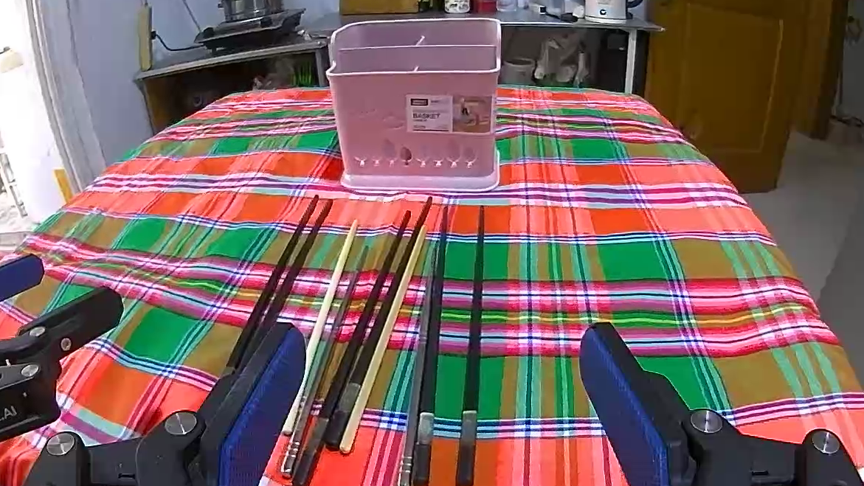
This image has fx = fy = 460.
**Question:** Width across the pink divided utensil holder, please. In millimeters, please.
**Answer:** My estimate is 139 millimeters.

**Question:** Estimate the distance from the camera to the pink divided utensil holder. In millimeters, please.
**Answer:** The pink divided utensil holder sits about 362 millimeters away.

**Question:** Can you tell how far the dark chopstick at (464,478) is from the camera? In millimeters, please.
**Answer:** 176 millimeters or so.

